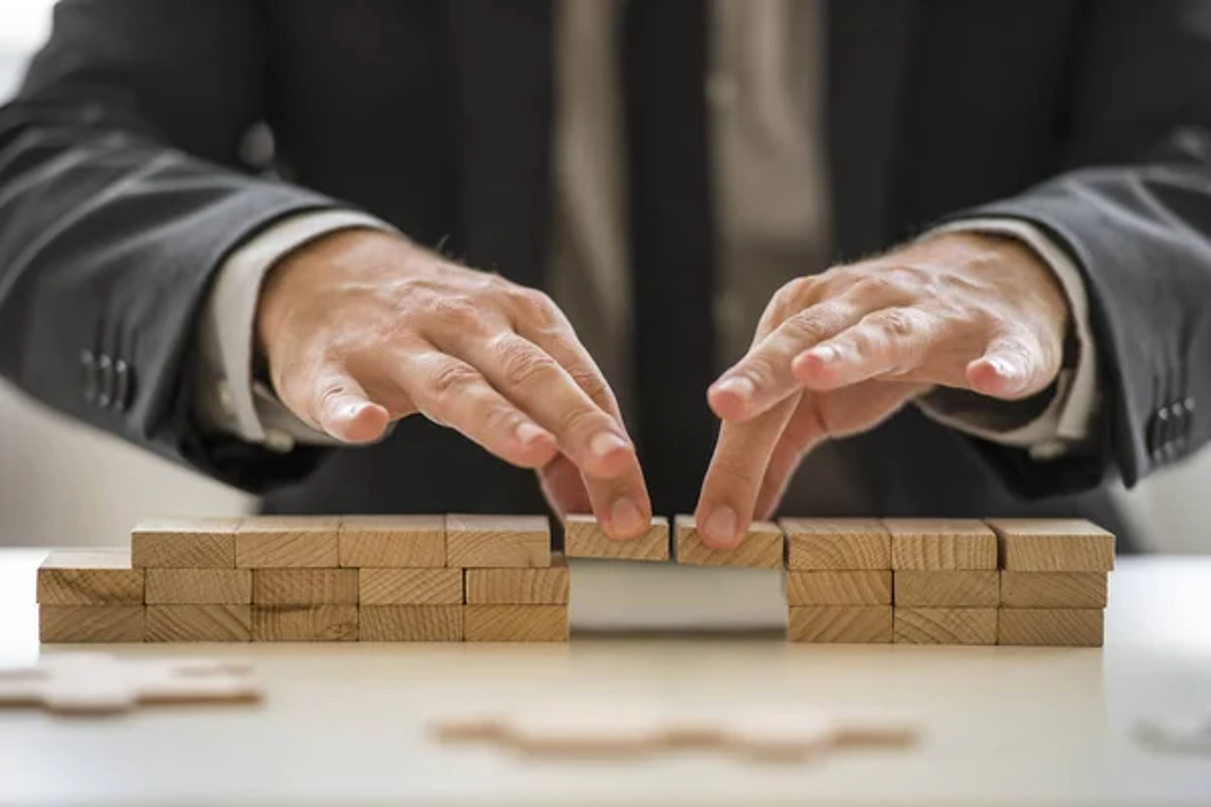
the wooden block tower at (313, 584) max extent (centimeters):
12.5
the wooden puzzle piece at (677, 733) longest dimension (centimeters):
9.7
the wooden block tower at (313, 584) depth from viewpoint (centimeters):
59.7
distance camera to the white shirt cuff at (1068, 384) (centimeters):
67.9
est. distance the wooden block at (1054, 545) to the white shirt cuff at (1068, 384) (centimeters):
9.1
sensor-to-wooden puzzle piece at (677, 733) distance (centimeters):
50.1
